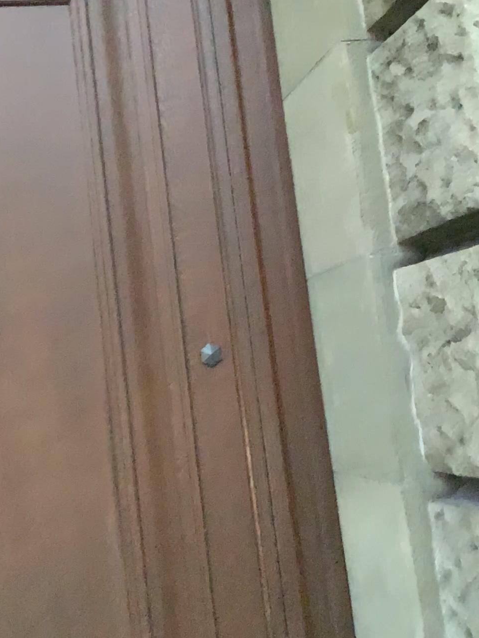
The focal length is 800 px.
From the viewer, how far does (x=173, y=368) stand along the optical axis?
82.8 inches

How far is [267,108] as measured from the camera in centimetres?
219

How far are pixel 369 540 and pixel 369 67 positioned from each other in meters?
1.09

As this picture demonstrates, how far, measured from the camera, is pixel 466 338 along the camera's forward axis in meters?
1.56

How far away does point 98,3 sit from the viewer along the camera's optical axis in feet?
7.05

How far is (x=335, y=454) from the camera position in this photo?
2095 mm

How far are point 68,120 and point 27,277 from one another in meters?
0.44

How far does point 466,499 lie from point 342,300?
55 centimetres

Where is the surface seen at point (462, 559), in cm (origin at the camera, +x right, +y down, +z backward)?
(45, 49, -167)

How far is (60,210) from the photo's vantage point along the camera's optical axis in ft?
6.81

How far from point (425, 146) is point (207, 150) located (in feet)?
2.36

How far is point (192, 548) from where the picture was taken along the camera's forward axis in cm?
206

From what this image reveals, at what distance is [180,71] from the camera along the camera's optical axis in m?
2.17

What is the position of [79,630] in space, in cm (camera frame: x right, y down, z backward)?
(-39, 76, -199)

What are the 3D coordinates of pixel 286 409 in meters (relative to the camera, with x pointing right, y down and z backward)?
(0.12, 0.23, -2.11)

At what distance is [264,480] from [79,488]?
0.47 meters

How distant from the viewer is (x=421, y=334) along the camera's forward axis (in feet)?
5.61

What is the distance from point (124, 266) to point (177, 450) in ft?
1.63
